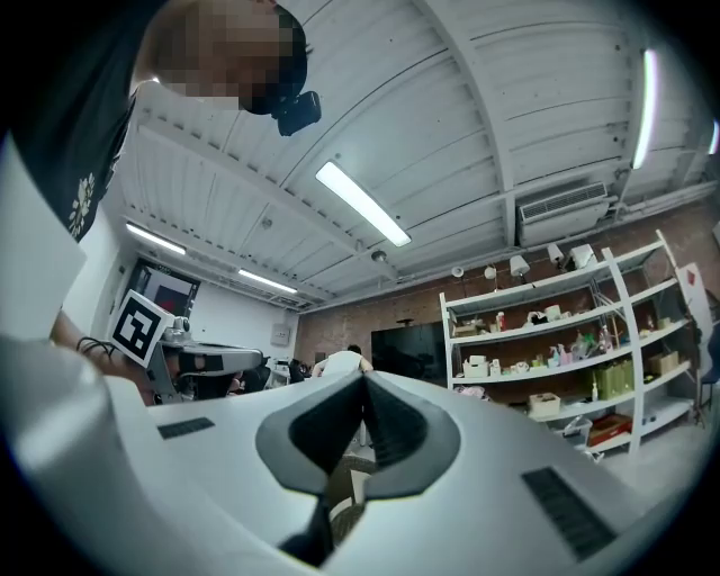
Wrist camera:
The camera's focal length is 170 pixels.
Give me the depth of the ceiling light at (363, 203). Give it in feet. Tell me briefly.
Maybe 4.6 feet.
In terms of distance to the camera, which is greater: pixel (516, 296) or pixel (360, 437)? Answer in a sentence.
It's pixel (360, 437).
Pixel (299, 332) and pixel (474, 365): which of them is farther from the lens? Answer in a sentence.
The more distant is pixel (299, 332).
Pixel (471, 230) is how far from the camera? Give it in feet. Tell me briefly.
6.8 feet from the camera.
